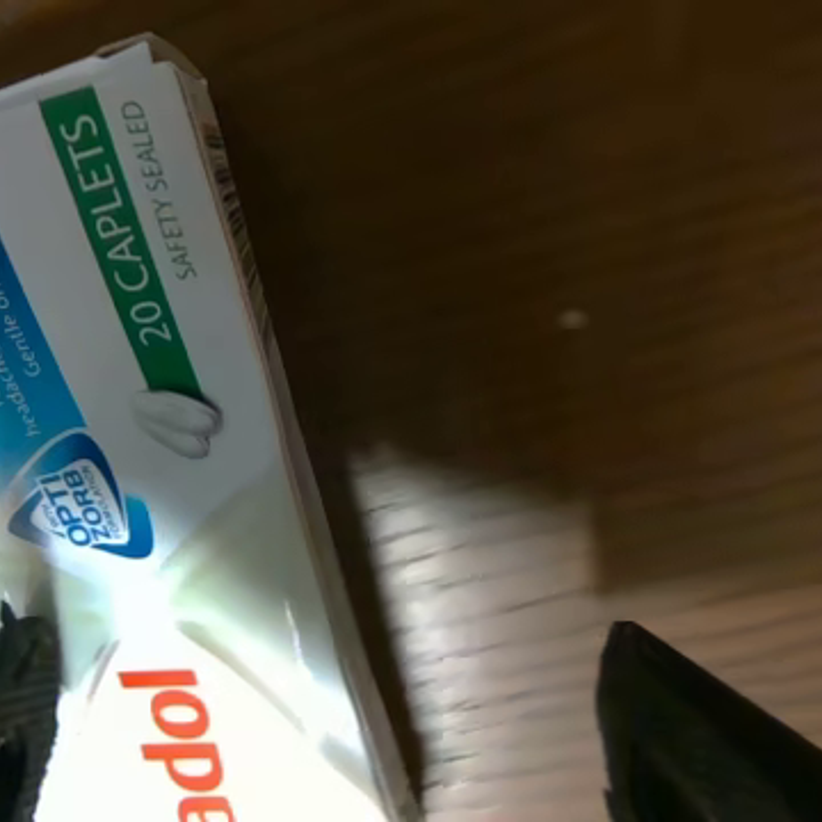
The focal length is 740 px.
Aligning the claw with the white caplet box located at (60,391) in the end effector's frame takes 0.031 m left and 0.037 m up.
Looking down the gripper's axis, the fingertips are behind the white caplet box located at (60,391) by 0.007 m.
